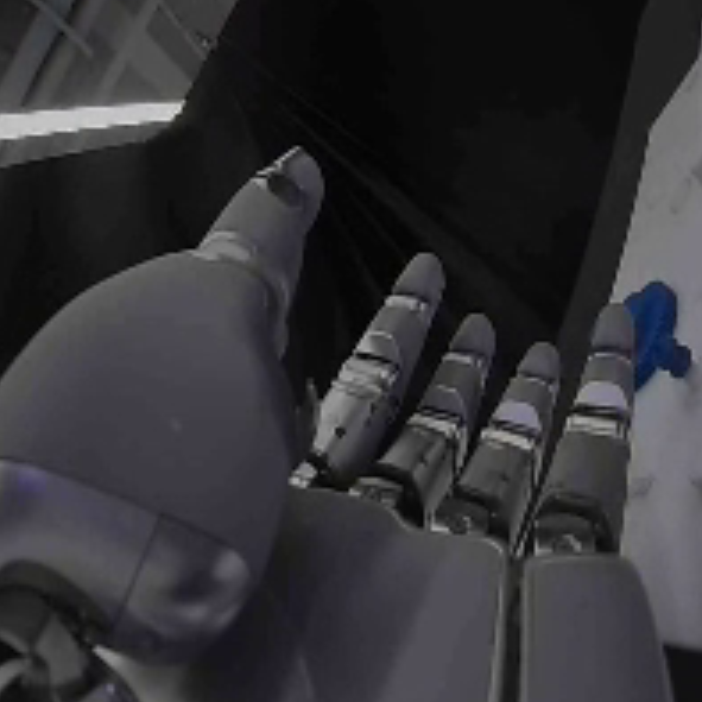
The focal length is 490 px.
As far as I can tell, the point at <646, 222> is 35.2 centimetres from the camera.
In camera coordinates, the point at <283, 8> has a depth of 136.7 centimetres.
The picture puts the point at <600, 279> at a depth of 42.5 centimetres.
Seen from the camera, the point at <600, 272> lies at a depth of 43.0 centimetres.
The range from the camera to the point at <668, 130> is 36.7 centimetres.
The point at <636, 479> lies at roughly 23.3 centimetres from the camera.
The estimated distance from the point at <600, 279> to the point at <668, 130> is 12.3 centimetres.
